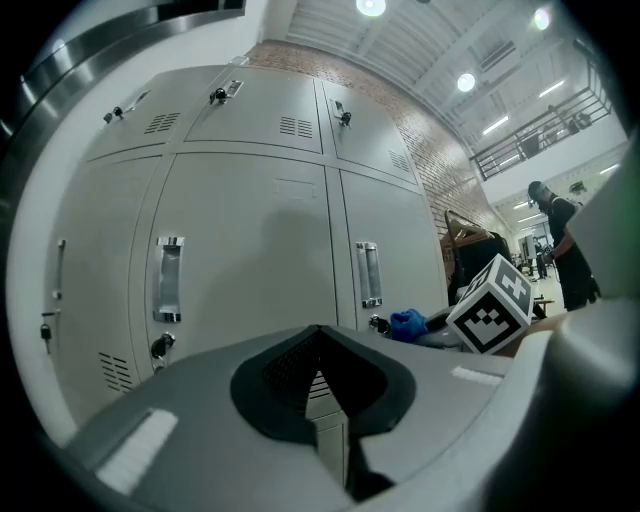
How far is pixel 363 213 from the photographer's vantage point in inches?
10.37

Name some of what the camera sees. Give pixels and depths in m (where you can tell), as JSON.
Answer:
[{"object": "cloth", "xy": [408, 323], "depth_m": 0.198}, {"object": "person", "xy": [562, 244]}]

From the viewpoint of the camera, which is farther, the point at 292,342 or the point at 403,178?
the point at 403,178

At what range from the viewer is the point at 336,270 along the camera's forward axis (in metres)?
0.222

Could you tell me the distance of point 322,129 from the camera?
283 millimetres

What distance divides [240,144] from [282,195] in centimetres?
12.9

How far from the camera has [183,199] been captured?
0.535 feet

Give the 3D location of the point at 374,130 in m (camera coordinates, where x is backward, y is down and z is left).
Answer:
(-0.360, -0.369, -0.161)

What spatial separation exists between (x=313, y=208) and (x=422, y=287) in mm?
273

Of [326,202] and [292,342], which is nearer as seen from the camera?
[292,342]

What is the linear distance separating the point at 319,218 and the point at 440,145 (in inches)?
150.53

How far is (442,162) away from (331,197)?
10.448 ft

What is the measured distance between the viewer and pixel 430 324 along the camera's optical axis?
0.211 metres

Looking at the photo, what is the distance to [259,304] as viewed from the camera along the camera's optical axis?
0.176 meters

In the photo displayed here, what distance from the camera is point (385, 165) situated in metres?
0.330

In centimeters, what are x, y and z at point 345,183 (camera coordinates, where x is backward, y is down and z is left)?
(-26.5, -13.3, -4.7)

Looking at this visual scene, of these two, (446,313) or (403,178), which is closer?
(446,313)

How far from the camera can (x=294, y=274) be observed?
19.9 cm
